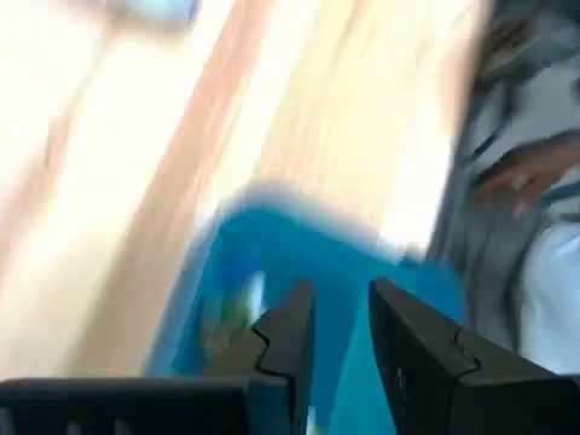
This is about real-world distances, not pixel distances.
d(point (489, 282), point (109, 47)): 0.665 m
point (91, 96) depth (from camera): 0.196 m
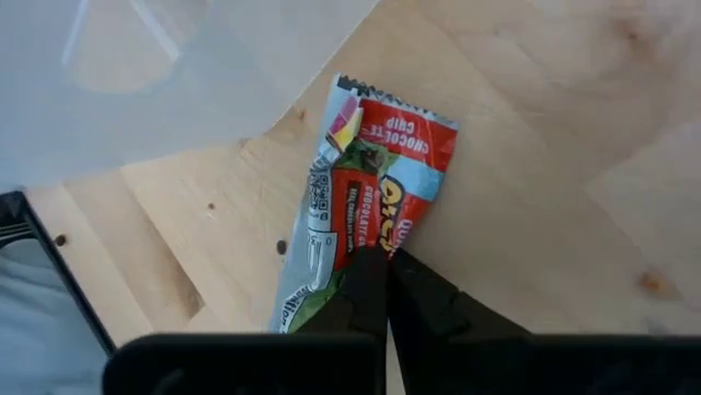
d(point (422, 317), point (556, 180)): 0.040 m
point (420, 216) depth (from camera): 0.094 m
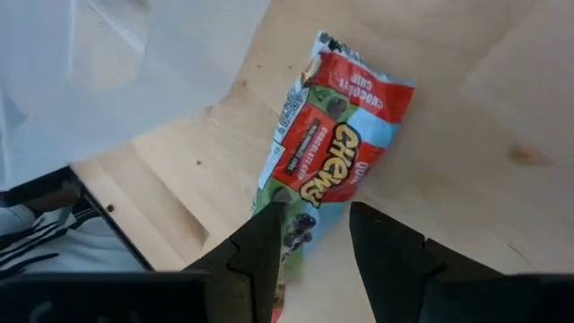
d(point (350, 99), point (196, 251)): 0.162 m
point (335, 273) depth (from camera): 0.139 m
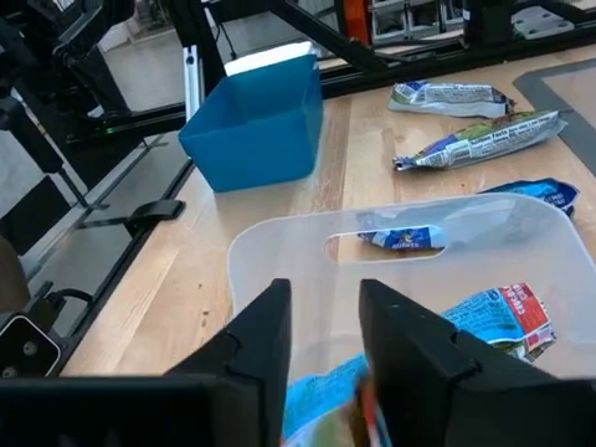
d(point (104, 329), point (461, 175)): 0.296 m
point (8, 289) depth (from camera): 0.630 m
